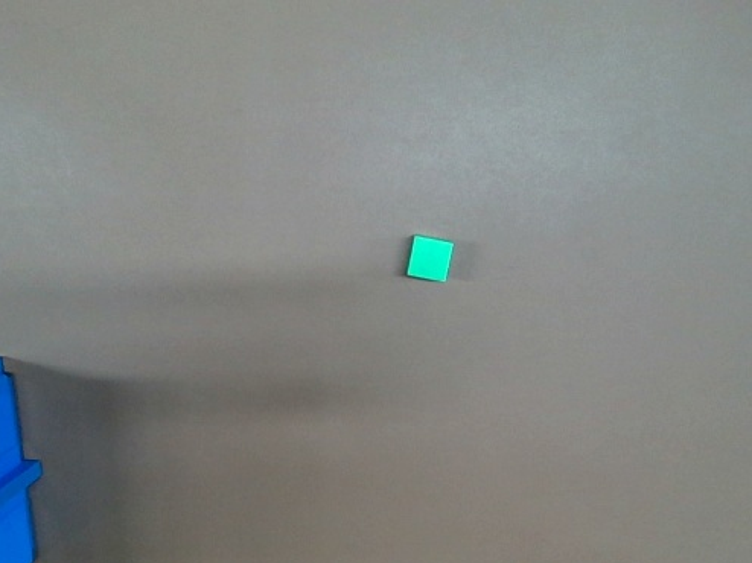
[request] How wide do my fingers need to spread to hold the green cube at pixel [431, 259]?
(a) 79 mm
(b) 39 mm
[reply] b
